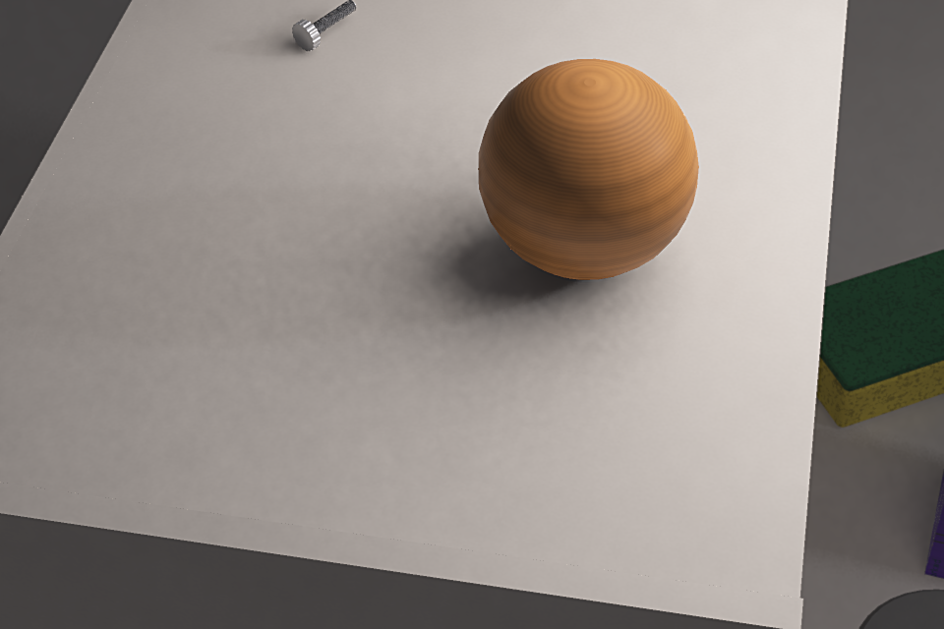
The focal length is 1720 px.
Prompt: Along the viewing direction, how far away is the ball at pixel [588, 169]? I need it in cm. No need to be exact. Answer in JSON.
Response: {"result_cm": 31}

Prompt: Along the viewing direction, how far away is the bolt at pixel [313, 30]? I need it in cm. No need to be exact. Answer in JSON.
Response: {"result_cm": 39}

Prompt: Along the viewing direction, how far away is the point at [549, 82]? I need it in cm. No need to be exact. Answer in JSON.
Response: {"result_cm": 32}

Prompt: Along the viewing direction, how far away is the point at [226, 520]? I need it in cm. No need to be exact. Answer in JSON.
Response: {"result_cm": 30}

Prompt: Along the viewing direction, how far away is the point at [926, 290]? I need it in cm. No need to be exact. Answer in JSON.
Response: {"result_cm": 88}

